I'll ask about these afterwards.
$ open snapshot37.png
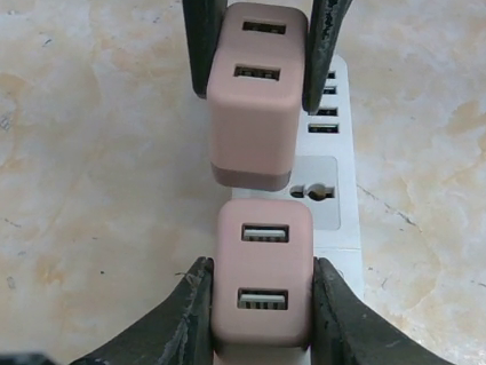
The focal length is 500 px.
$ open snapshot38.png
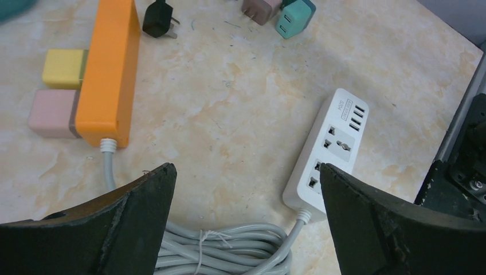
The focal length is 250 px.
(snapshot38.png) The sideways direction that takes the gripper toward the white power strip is right.
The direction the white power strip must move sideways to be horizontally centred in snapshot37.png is left.
